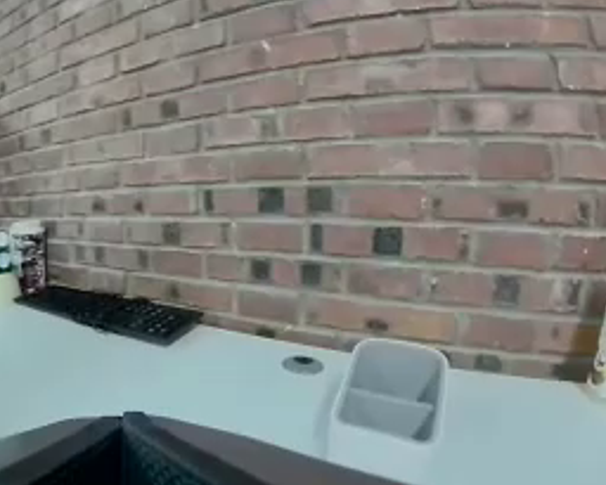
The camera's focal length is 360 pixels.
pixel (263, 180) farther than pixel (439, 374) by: 8.6 inches
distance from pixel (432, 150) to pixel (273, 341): 14.2 inches
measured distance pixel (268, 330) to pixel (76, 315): 13.8 inches
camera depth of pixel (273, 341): 22.9 inches
